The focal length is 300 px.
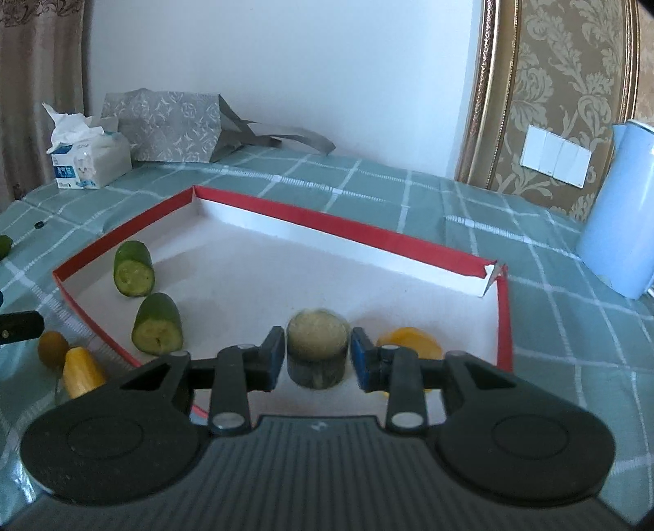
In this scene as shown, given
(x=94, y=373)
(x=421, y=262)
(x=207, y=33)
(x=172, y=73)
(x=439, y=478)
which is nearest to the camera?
(x=439, y=478)

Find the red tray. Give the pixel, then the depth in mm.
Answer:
(351, 233), 268 mm

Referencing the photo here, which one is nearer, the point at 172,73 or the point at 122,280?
the point at 122,280

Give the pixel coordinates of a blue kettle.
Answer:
[617, 228]

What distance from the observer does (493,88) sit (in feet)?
1.450

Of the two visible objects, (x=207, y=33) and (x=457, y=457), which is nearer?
(x=457, y=457)

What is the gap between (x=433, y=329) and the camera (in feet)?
0.684

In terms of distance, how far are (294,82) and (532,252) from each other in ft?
2.022

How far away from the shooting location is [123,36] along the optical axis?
63.9cm

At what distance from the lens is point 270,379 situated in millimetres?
92

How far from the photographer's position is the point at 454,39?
0.482 metres

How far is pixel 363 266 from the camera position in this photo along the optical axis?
0.265 m

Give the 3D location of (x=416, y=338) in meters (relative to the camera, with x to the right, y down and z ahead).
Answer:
(0.057, 0.046, 0.168)

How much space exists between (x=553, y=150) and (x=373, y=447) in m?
0.680

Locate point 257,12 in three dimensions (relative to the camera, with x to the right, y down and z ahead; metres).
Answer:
(-0.151, -0.611, 0.552)

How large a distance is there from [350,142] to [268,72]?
0.271 meters

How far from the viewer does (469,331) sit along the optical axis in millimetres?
207

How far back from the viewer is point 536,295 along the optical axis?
0.255 metres

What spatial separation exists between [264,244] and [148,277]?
0.377 ft

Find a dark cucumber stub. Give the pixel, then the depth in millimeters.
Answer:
(318, 347), 132 millimeters
